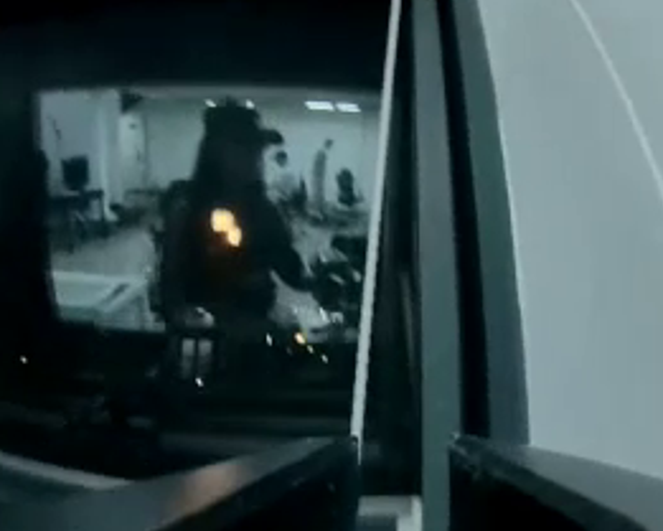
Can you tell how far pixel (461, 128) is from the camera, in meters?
around 0.307 meters
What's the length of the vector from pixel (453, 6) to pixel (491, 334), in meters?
around 0.334 meters
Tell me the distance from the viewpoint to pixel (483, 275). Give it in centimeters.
around 25.8 centimeters
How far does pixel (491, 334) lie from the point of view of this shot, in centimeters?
around 24.6 centimeters
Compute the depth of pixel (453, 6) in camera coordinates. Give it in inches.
around 13.4 inches
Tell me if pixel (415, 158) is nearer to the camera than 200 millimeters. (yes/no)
no
